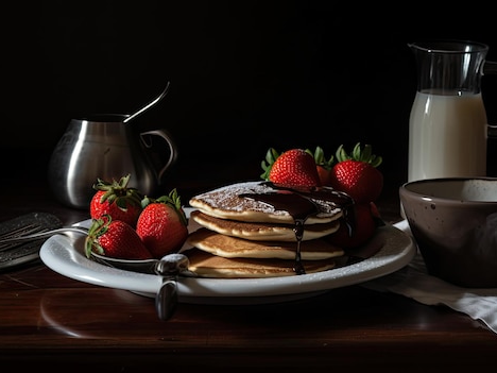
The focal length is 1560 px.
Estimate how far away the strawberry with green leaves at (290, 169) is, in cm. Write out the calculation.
Edges: (267, 179), (320, 179)
Actual size ≈ 4.3 cm
Size in the image = 320 − 267 = 53 px
Distance = focal length × actual size / size in the image = 1560 × 4.3 / 53 = 126.6 cm
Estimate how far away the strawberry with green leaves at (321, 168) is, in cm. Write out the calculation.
Edges: (314, 149), (330, 185)
Actual size ≈ 3.3 cm
Size in the image = √((330 − 314)² + (185 − 149)²) = 39 px
Distance = focal length × actual size / size in the image = 1560 × 3.3 / 39 = 132.0 cm
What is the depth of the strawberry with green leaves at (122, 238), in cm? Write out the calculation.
Edges: (84, 251), (151, 255)
Actual size ≈ 5.0 cm
Size in the image = √((151 − 84)² + (255 − 251)²) = 67 px
Distance = focal length × actual size / size in the image = 1560 × 5.0 / 67 = 116.4 cm
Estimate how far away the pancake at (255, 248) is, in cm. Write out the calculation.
Edges: (187, 239), (343, 255)
Actual size ≈ 11.4 cm
Size in the image = √((343 − 187)² + (255 − 239)²) = 157 px
Distance = focal length × actual size / size in the image = 1560 × 11.4 / 157 = 113.3 cm
